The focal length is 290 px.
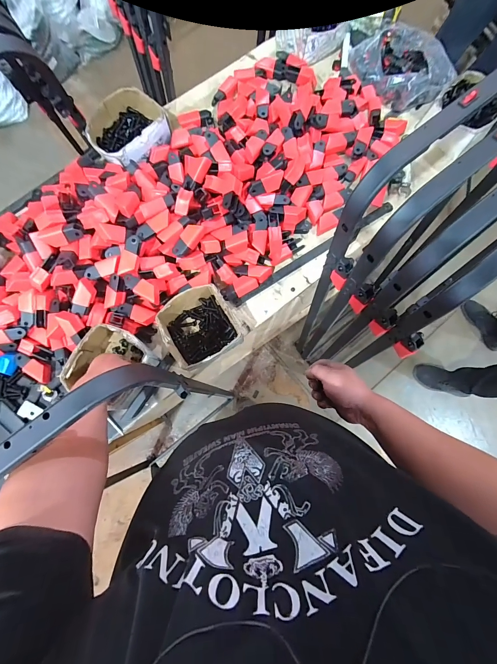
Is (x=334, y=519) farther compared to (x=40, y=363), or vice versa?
(x=40, y=363)

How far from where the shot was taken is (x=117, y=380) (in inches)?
14.42

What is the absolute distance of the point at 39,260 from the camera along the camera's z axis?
2.063ft

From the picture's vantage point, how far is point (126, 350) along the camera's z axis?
66.5cm

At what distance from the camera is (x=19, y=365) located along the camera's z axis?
0.639m

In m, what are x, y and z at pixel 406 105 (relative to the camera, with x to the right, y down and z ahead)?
(0.441, -0.629, 0.811)

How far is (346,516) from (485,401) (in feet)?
5.499

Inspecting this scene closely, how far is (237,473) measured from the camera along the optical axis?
0.975ft

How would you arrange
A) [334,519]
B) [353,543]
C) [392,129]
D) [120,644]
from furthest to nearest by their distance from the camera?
1. [392,129]
2. [334,519]
3. [353,543]
4. [120,644]

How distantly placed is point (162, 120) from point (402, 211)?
617 mm

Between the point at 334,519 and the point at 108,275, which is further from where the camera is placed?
the point at 108,275

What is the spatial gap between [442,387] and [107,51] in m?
2.878

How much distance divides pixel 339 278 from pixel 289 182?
0.267m

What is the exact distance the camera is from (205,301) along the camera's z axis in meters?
0.669

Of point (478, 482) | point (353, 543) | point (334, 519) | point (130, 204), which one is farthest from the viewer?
point (130, 204)

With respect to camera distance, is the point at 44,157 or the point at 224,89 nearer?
the point at 224,89

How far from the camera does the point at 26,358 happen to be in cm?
64.4

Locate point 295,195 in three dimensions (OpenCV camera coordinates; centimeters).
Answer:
(11.7, -33.7, 71.7)

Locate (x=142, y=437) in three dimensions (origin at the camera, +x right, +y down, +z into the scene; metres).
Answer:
(-0.512, 0.510, 1.403)

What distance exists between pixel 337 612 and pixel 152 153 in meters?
0.866

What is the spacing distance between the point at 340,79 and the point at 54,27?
2076 mm

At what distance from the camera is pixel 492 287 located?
165.3 centimetres

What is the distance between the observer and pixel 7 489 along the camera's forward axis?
0.320 meters
